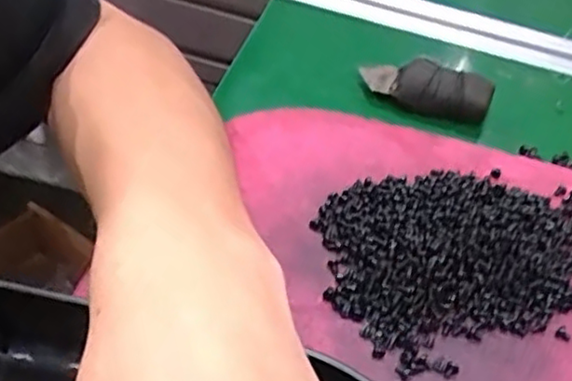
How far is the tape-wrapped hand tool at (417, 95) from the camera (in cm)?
37.0
